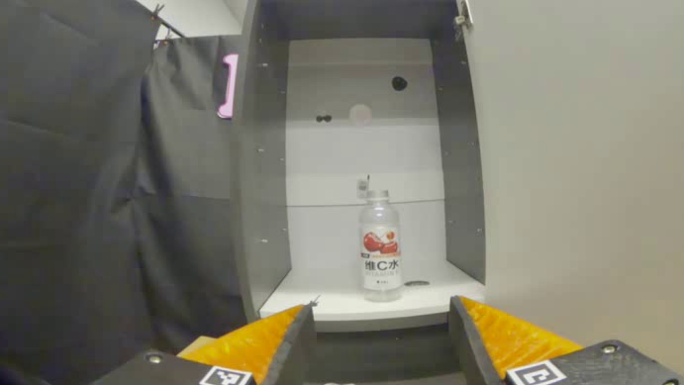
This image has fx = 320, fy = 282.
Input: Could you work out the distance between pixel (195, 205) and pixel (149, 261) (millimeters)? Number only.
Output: 344
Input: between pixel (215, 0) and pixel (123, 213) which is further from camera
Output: pixel (215, 0)
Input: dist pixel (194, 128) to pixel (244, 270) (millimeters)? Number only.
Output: 1020
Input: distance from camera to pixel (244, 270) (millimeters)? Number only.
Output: 448
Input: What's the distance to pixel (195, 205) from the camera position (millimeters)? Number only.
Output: 1181
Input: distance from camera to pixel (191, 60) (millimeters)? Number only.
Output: 1271
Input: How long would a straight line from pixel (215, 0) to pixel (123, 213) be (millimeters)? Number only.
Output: 2560
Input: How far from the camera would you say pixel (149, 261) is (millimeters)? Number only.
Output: 1101
